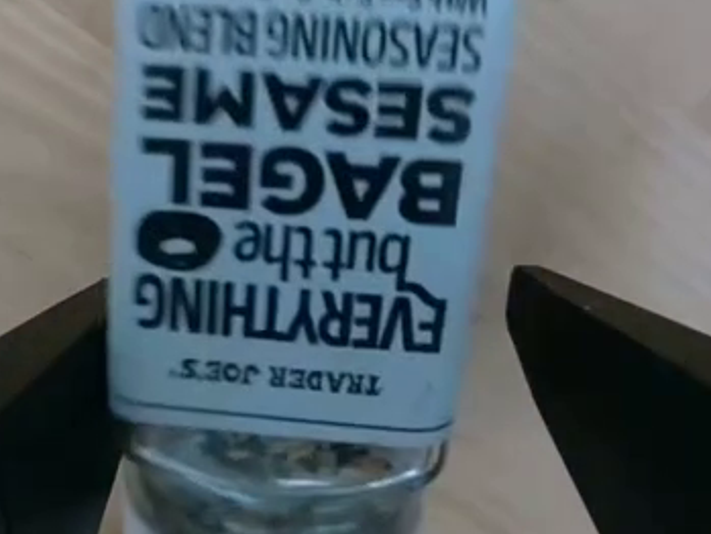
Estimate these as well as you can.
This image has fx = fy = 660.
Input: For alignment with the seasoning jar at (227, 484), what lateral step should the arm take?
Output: 0.6 inches to the left.
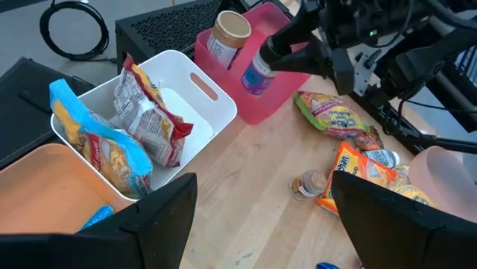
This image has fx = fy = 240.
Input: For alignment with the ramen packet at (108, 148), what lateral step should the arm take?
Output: 5.4 inches to the left.
